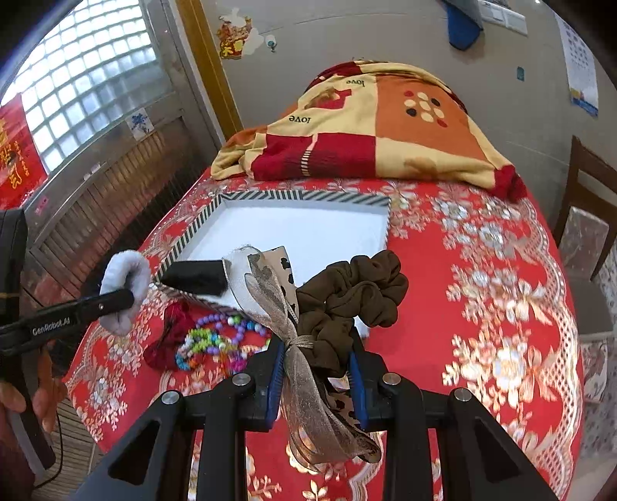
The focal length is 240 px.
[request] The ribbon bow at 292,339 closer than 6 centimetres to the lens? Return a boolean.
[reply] False
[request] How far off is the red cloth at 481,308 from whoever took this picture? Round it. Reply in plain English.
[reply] About 23 centimetres.
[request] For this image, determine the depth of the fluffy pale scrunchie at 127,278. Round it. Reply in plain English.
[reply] Its depth is about 18 centimetres.
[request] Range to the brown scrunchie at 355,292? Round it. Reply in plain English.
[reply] The depth is 13 centimetres.
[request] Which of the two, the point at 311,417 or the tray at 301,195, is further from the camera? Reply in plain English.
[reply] The tray at 301,195 is the farther one.
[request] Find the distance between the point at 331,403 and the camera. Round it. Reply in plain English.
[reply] That's 10 centimetres.
